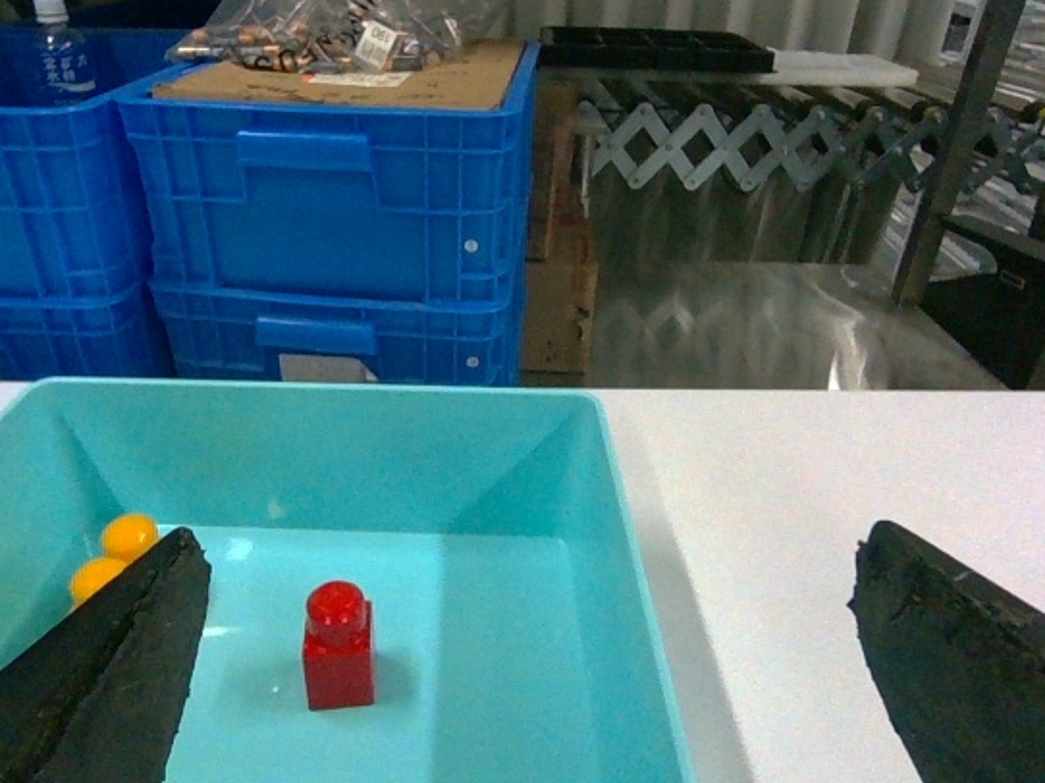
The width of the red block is 30mm.
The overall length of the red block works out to 60mm.
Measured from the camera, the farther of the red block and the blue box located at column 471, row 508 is the blue box.
